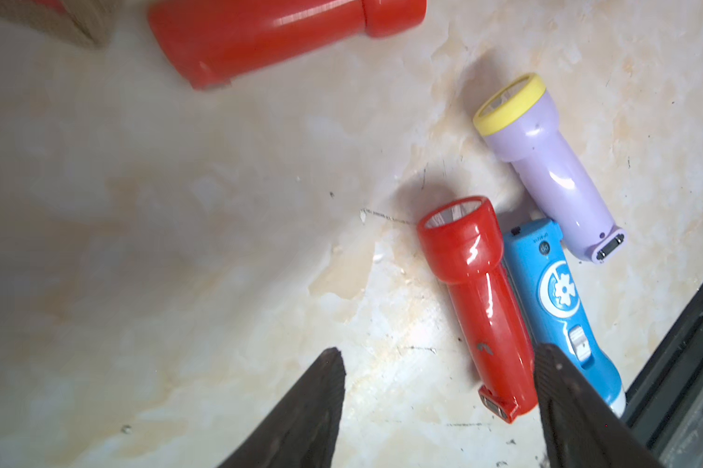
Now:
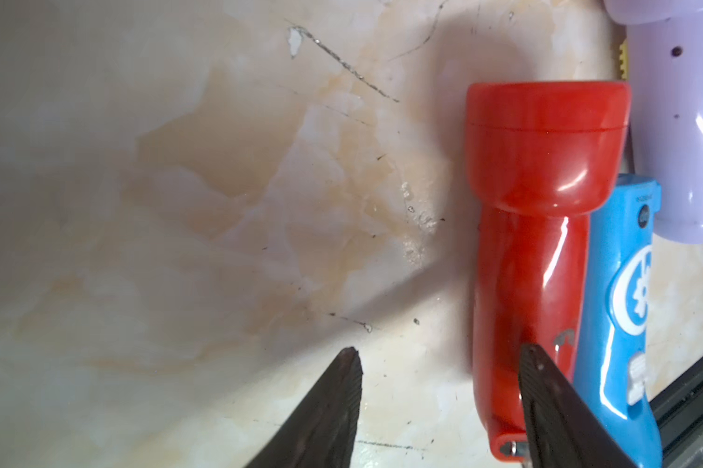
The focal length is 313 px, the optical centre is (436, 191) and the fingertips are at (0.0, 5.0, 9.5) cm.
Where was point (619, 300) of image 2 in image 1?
[546, 300]
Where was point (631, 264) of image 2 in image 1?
[545, 277]
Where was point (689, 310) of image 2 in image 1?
[652, 281]
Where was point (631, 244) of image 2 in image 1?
[540, 266]
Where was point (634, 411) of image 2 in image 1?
[588, 364]
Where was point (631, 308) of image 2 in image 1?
[557, 302]
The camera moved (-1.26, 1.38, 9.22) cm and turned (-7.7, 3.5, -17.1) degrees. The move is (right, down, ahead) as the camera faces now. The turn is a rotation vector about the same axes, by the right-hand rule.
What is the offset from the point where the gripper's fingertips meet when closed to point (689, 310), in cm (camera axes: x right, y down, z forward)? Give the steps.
Same point in image 1: (652, 281)
Lens distortion: small
Corrected for the turn = (652, 281) rotated by (7.7, -3.5, 17.1) degrees = (590, 287)
Shift in x = 590 - 689 = -99 px
Pixels from centre = 590 - 436 = 154 px
Depth = (focal length * move right - pixels from centre * move ahead) / shift = (313 * (-1.26) - 154 * 9.22) / (-99) = (-394.38 - 1419.88) / (-99) = -1814.26 / (-99) = 18.3 cm
Right of the camera ~ 14.8 cm
Down from the camera ~ 6.5 cm
From the fingertips = (right, down, depth) - fingertips = (14.8, 6.5, 18.3) - (0.0, 5.0, 9.5) = (14.8, 1.5, 8.8) cm
Between the fingers? no
